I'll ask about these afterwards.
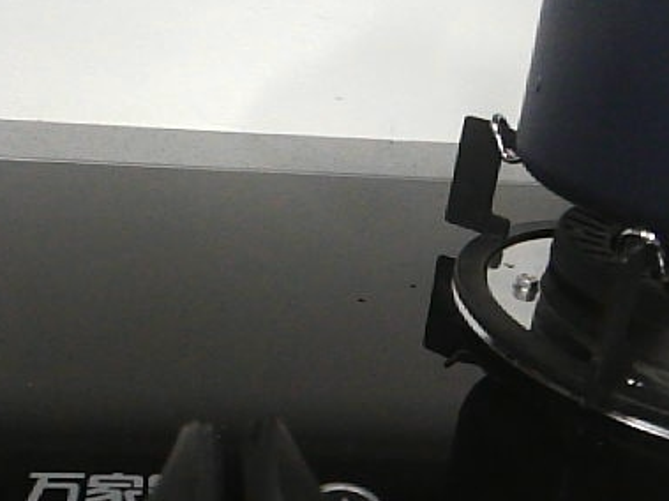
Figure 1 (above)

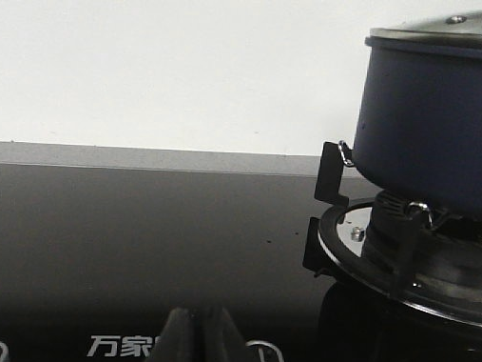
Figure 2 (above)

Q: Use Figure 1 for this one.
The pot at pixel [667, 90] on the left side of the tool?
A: no
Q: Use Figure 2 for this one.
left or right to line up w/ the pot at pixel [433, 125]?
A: right
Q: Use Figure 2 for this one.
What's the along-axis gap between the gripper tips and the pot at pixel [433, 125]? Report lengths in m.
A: 0.155 metres
